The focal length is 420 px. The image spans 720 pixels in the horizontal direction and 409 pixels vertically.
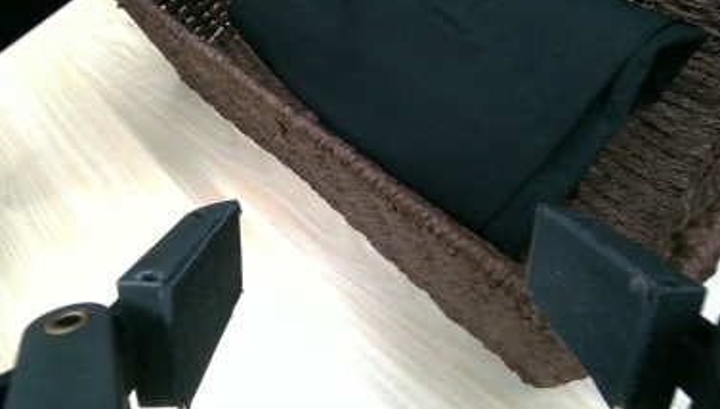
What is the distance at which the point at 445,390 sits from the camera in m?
0.227

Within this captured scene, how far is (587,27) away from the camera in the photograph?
23.0 centimetres

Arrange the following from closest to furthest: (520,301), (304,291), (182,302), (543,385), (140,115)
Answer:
(182,302) → (520,301) → (543,385) → (304,291) → (140,115)

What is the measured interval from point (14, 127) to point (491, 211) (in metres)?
0.455

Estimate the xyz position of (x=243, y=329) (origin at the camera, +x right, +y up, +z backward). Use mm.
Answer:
(-74, -79, -261)

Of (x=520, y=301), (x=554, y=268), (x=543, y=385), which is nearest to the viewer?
(x=554, y=268)

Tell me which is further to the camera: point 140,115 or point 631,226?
point 140,115

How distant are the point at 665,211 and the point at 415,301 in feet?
0.495

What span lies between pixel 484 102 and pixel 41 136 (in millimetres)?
402

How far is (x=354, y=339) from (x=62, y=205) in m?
0.274

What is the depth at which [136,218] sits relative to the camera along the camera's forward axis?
0.316m

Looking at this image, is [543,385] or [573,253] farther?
[543,385]

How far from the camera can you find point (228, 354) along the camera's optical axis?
25.6 centimetres

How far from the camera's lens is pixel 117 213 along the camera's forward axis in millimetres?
322

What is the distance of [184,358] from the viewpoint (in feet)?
0.225

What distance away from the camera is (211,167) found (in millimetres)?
325

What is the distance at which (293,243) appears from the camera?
282 mm

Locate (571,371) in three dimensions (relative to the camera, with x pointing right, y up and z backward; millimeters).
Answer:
(77, -61, -156)

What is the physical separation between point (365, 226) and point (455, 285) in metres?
0.073

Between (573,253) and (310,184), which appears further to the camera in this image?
(310,184)

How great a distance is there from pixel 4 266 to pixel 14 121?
168 millimetres

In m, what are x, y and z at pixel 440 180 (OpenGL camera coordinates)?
(0.045, 0.014, -0.238)

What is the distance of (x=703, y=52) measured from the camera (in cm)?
28.4
